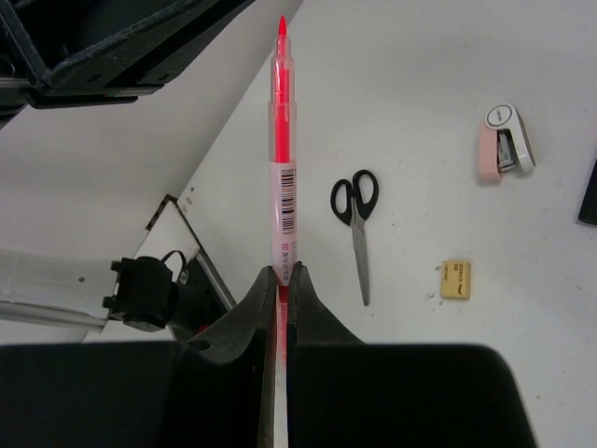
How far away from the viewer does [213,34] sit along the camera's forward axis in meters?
0.14

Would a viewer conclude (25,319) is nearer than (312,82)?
No

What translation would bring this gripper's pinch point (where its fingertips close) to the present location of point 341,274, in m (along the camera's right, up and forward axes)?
(0.052, -0.035, 0.266)

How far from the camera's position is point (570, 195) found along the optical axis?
0.951 ft

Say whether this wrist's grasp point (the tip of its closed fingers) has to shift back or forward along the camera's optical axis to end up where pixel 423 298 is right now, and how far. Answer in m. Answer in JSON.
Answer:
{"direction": "forward", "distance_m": 0.195}

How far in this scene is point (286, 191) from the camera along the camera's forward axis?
5.05 inches

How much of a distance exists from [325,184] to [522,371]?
29.8cm

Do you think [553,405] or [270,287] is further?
[553,405]

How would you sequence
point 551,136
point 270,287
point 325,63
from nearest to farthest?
point 270,287 → point 551,136 → point 325,63

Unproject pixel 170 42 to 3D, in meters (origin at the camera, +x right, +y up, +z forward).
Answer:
(-0.047, 0.067, 0.132)

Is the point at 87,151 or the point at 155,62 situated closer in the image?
the point at 155,62

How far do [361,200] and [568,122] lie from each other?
0.20 metres

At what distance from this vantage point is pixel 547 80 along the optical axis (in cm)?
33.2

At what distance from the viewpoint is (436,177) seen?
0.38m

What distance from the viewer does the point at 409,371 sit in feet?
0.10

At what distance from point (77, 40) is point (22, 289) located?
383 millimetres

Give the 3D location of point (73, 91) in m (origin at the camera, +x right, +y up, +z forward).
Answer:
(-0.080, 0.047, 0.129)

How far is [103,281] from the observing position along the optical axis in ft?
1.44

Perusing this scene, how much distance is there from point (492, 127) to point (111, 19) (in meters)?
0.31

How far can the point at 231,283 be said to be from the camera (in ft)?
1.79

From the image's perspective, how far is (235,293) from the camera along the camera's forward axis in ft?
1.75

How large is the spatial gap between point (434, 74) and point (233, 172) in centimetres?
36.1

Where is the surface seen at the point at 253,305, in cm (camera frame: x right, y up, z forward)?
(-1.3, -2.1, 10.0)

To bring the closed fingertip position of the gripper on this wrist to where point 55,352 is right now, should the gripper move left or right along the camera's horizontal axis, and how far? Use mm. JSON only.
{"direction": "left", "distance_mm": 17}

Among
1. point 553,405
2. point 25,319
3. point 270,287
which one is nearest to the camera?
point 270,287

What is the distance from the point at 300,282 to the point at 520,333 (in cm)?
24.4

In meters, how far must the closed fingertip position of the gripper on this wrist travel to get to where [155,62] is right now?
0.10
